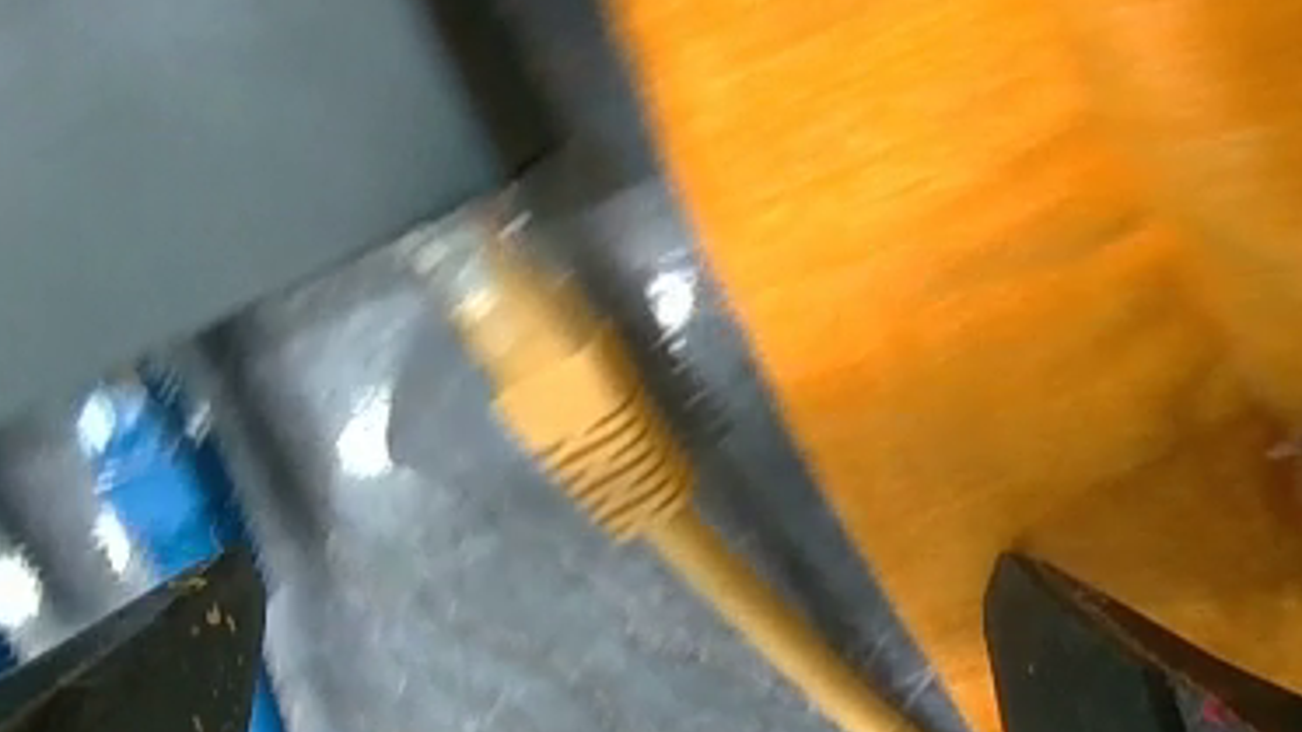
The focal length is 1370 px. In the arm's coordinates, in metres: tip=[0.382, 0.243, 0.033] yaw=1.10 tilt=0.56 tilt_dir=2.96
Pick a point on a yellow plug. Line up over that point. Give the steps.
Yellow plug: pixel (579, 411)
Going straight down, the gripper lands at: (650, 531)
Gap right in the image ≈ -0.005 m
Gap up in the image ≈ 0.021 m
Image right, in the arm's axes = (cos(yaw), sin(yaw)) = (cos(1.10), sin(1.10)) = (0.454, 0.891)
Image up, in the arm's axes = (-sin(yaw), cos(yaw)) = (-0.891, 0.454)
Move = gap right × image right + gap up × image up = -0.005 × (0.454, 0.891) + 0.021 × (-0.891, 0.454) = (-0.021, 0.005) m
Target = tip + move = (0.382, 0.243) + (-0.021, 0.005) = (0.361, 0.248) m
Distance to move = √((-0.021)² + 0.005²) = 0.022 m
Lined up before the move (within 0.02 m)? 0.022 ≥ 0.02, so no
